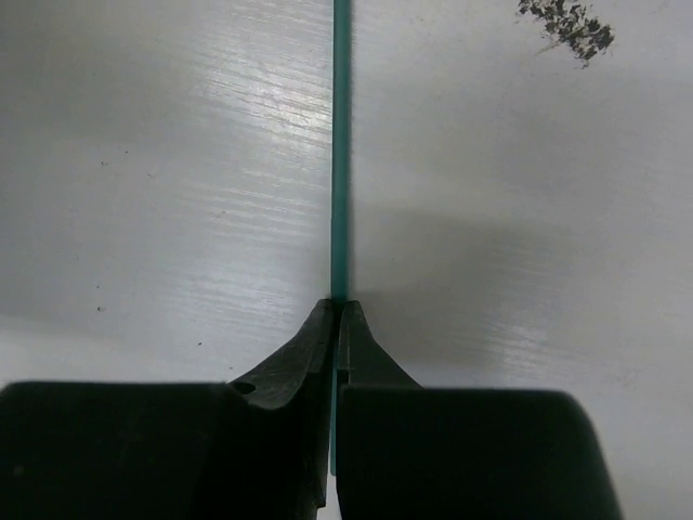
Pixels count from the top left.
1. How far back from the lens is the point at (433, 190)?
About 5.3 in from the camera.
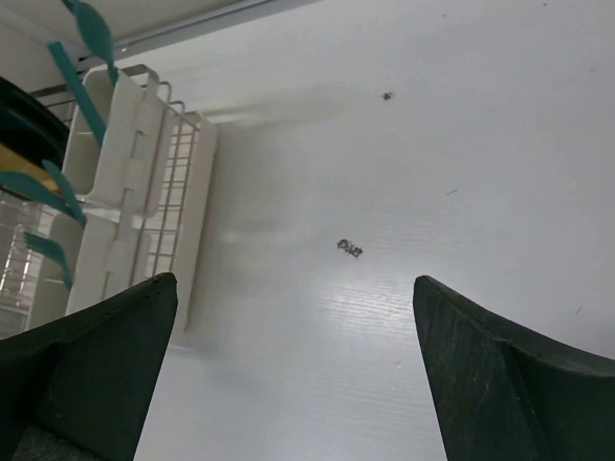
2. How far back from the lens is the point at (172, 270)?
About 18.5 in from the camera.
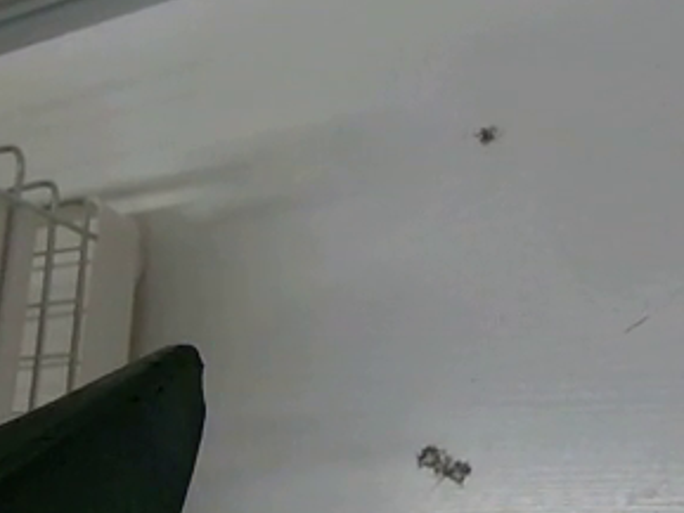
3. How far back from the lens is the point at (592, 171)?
About 17.2 in from the camera.
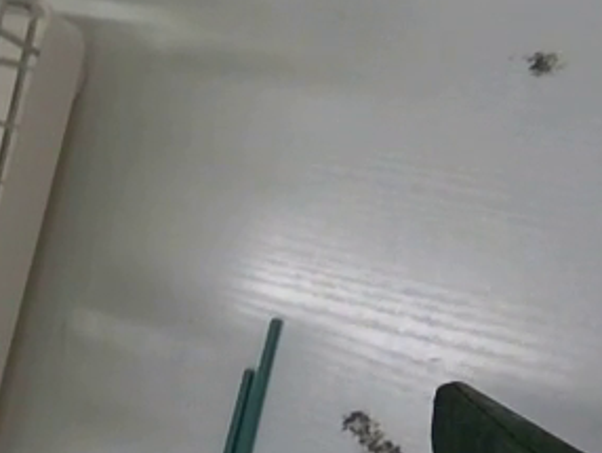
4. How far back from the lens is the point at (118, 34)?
About 17.0 in from the camera.
